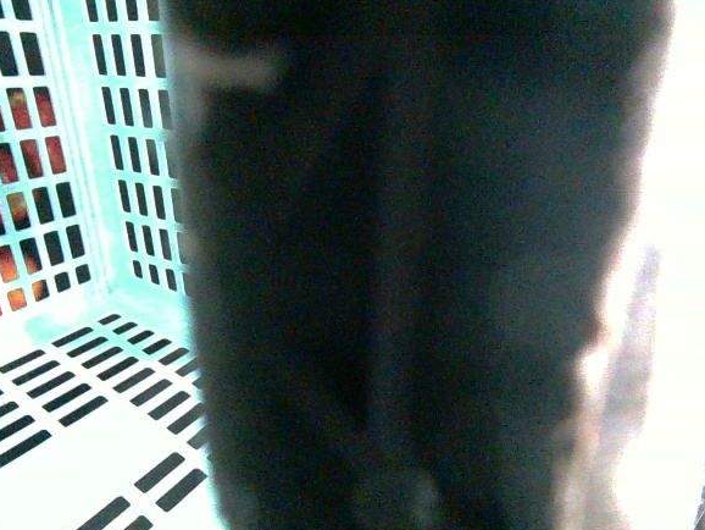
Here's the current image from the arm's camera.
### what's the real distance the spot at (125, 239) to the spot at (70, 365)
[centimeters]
Approximately 8.5 cm

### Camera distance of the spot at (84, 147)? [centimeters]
Approximately 29.9 cm

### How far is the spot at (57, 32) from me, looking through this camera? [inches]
Approximately 10.9 in

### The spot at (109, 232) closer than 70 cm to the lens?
Yes

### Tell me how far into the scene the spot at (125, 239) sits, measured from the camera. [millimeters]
Approximately 317 mm

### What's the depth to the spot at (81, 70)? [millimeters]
Approximately 283 mm

